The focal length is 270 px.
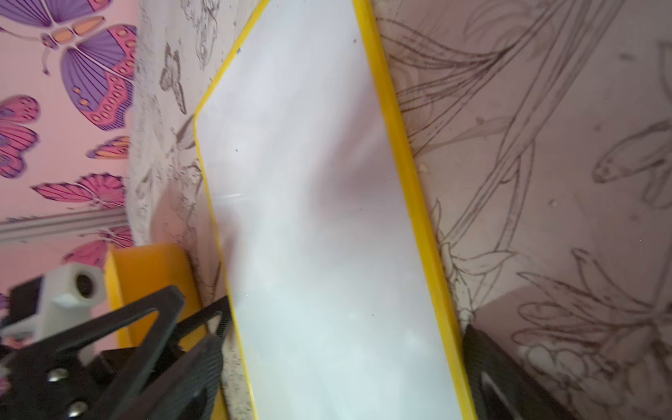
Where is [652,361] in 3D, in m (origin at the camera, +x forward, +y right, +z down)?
(0.066, 0.078, 0.035)

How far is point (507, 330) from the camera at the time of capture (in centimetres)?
8.9

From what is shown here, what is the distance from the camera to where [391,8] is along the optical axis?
0.324ft

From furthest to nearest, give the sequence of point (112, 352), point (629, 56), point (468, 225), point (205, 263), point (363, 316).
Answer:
point (205, 263), point (112, 352), point (363, 316), point (468, 225), point (629, 56)

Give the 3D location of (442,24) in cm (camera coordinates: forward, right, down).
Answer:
(8.7, 3.6, -5.9)

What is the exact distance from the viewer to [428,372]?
0.11 metres

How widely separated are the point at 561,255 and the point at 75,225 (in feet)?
2.99

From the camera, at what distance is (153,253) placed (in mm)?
315

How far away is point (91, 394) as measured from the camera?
0.15 metres

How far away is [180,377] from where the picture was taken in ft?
0.25

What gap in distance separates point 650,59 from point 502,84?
30 millimetres

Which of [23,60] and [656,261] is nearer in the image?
[656,261]

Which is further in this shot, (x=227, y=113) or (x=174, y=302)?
(x=227, y=113)

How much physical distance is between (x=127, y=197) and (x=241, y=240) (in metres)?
0.60

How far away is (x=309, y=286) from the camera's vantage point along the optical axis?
158 mm

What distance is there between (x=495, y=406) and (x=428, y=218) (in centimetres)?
5.8

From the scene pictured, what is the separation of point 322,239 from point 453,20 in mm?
104

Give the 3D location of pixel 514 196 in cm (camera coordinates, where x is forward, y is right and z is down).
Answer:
(8.1, 5.5, -0.4)

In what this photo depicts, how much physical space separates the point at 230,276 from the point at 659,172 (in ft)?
0.87

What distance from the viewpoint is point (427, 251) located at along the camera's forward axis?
10.3 centimetres

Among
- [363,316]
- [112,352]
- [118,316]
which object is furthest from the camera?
[112,352]

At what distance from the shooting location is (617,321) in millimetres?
69
